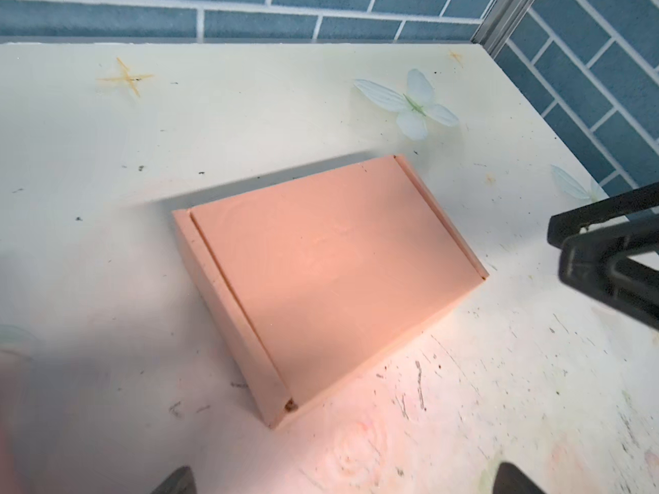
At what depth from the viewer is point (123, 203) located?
0.207 meters

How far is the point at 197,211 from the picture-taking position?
0.172 m

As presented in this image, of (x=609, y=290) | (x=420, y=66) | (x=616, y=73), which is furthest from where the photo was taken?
(x=616, y=73)

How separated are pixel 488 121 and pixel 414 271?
0.290 metres

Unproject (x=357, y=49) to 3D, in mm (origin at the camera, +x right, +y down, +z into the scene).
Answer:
(31, -192, 383)

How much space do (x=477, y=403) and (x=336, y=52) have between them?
1.080 ft

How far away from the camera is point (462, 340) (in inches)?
9.21

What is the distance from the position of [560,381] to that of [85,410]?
11.82 inches

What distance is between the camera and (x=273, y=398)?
136mm

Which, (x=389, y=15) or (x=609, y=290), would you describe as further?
(x=389, y=15)

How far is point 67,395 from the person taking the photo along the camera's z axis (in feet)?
0.494

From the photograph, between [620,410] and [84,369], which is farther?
[620,410]

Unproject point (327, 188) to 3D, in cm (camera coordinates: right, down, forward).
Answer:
(-0.1, -3.1, 20.8)

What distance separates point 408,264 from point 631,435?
0.227m

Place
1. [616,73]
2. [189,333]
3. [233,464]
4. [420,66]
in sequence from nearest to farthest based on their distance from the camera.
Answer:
[233,464], [189,333], [420,66], [616,73]

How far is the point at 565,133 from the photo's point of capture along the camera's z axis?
1.654 feet

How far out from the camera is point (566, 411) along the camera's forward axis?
9.13 inches

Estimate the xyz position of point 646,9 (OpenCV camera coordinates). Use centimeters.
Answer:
(36.7, -25.4, 41.2)

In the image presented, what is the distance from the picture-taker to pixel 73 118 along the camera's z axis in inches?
8.90

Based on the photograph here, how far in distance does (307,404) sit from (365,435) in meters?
0.057

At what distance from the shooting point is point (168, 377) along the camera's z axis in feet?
0.545

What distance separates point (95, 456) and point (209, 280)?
0.274 feet

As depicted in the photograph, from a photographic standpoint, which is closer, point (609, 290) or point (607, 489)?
point (609, 290)
